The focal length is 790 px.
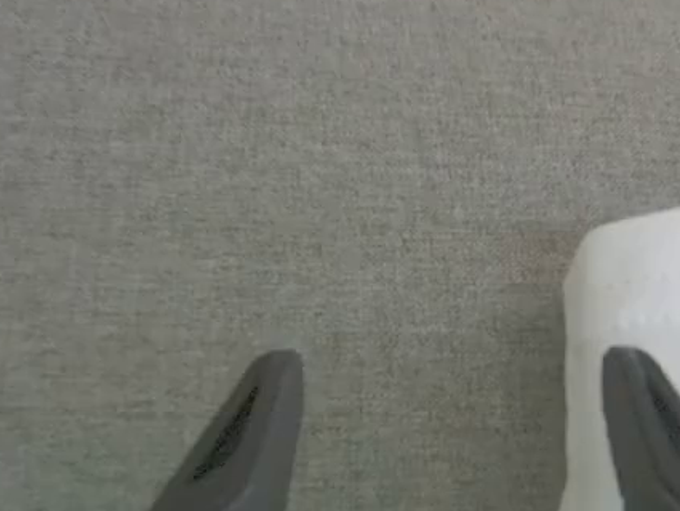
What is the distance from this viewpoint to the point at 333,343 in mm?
134

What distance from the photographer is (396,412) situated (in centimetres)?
13.1

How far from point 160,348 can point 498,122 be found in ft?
0.25

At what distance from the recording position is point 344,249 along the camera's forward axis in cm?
14.0

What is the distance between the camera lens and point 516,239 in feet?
0.47

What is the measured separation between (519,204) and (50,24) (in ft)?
0.30

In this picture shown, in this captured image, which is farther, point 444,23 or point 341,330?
point 444,23

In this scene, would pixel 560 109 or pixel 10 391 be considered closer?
pixel 10 391

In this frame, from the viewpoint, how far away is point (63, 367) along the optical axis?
0.430 feet

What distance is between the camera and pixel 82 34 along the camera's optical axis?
15.3cm

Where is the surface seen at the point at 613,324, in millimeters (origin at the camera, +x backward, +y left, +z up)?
(-135, -48, -12)

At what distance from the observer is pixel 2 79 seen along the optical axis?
14.9 centimetres

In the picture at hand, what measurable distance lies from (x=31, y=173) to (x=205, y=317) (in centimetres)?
3.9

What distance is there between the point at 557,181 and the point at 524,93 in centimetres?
2.0

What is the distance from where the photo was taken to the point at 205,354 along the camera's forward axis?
13.3 cm

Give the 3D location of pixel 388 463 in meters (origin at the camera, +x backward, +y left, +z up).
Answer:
(-0.128, -0.008, -0.034)

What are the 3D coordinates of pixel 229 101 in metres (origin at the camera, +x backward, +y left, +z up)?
(-0.149, 0.020, 0.028)

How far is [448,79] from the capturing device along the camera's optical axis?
0.508 feet

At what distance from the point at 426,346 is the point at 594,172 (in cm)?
4.9

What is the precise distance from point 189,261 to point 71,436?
0.03m
